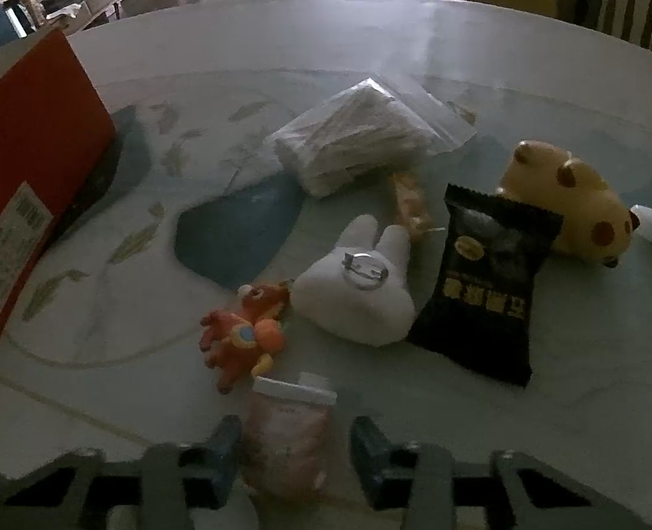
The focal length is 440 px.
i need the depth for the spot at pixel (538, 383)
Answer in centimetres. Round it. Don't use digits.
seventeen centimetres

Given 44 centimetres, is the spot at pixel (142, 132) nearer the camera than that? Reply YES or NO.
YES

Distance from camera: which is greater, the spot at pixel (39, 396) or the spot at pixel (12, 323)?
the spot at pixel (12, 323)

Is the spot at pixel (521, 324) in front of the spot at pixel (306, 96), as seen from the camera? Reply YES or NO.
YES

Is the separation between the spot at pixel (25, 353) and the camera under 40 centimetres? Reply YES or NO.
YES

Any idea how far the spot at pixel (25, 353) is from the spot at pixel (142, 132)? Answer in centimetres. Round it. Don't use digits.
nineteen centimetres

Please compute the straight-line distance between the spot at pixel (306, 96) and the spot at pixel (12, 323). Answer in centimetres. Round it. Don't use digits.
twenty-six centimetres

